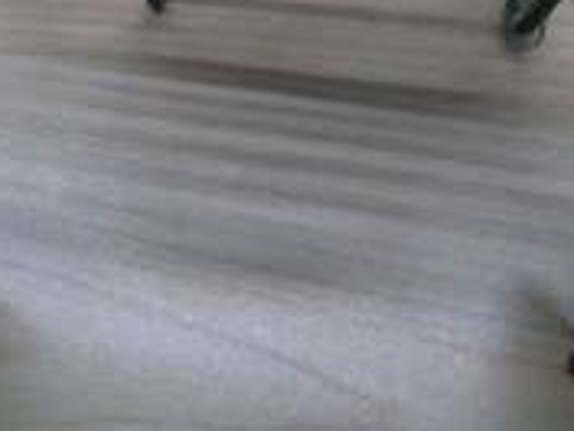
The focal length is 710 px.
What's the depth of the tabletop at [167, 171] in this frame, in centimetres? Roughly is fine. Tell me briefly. From the viewpoint of this photo, the tabletop at [167, 171] is 11 cm away.
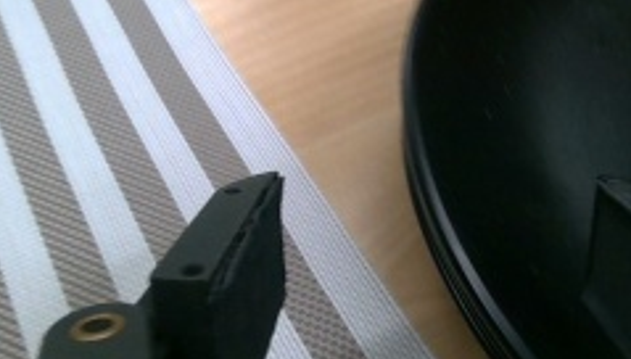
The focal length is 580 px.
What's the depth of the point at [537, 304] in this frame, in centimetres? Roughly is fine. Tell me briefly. From the viewpoint of this photo, the point at [537, 304] is 10 cm away.
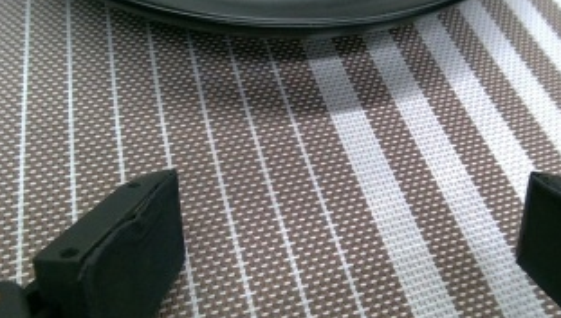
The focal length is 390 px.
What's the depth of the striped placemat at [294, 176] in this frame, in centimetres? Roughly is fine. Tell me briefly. From the viewpoint of this photo, the striped placemat at [294, 176] is 11 cm away.
